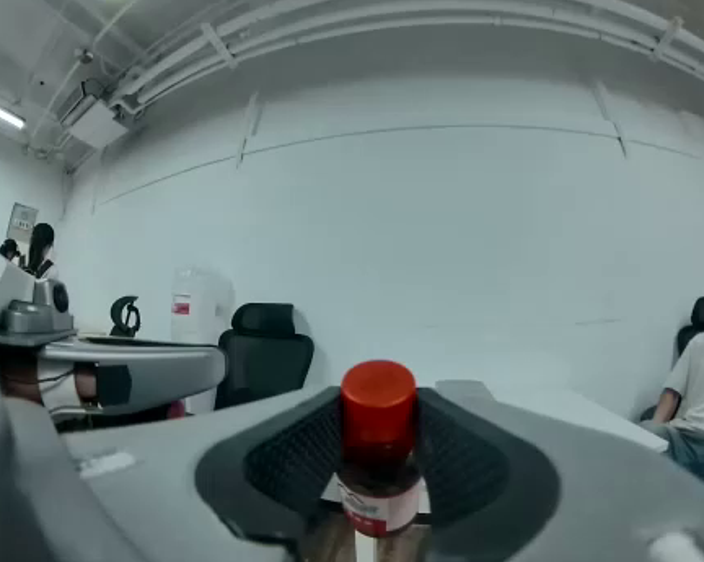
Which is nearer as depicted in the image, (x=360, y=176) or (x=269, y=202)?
(x=360, y=176)

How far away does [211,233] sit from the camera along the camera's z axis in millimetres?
1511

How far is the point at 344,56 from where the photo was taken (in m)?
1.443

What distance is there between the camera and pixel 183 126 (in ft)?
6.011

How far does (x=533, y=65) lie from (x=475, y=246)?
144.8cm

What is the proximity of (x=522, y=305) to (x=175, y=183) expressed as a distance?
2.506m

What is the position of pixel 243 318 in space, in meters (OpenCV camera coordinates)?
(-0.549, 0.192, 1.214)

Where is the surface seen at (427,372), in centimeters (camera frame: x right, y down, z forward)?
(33.7, 42.1, 105.8)

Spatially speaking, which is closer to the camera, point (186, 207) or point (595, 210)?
point (595, 210)

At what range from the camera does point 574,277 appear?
0.903 metres

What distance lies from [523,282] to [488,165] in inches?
24.93

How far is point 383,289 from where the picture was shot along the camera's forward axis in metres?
1.159

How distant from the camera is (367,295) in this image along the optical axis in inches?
46.32

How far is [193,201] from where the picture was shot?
1.609 meters

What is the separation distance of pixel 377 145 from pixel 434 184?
408 millimetres

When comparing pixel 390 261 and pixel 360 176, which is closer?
pixel 390 261

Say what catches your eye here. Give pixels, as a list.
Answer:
- red cap [378,409]

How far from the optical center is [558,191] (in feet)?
3.140
